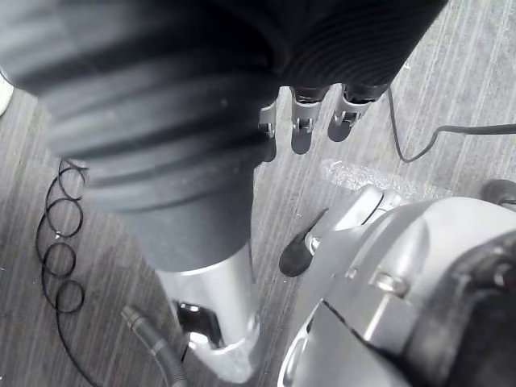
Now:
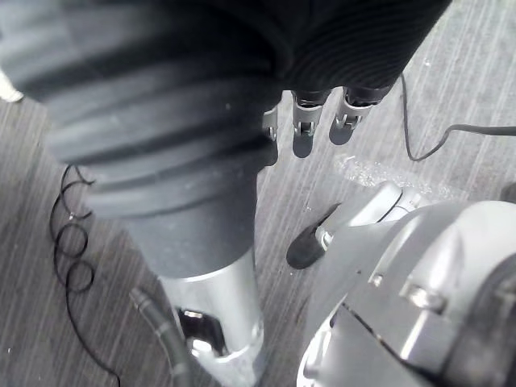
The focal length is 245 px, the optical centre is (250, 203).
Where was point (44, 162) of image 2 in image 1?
[27, 180]
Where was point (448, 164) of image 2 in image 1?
[432, 164]
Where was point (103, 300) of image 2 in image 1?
[95, 320]
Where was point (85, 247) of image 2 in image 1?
[73, 267]
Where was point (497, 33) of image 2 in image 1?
[474, 33]
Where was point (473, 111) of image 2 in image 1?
[454, 112]
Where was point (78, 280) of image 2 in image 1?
[68, 300]
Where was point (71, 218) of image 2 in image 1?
[57, 237]
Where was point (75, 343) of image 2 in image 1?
[68, 367]
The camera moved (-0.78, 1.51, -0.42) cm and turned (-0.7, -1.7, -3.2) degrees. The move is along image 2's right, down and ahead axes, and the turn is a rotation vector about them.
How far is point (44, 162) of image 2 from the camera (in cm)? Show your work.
Match in image 1: (27, 180)
Lens distortion: small
Without the rotation = (27, 180) rotated by (0.7, 1.7, 3.2) degrees = (41, 166)
Shift in y = 166 - 162 = 4 px, too small to triangulate
Depth by eye ≈ 80.7 cm
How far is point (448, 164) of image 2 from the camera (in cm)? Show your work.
Match in image 1: (432, 164)
Lens distortion: small
Without the rotation = (432, 164) rotated by (0.7, 1.7, 3.2) degrees = (446, 171)
Shift in y = 171 - 164 = 7 px, too small to triangulate
Depth by eye ≈ 49.8 cm
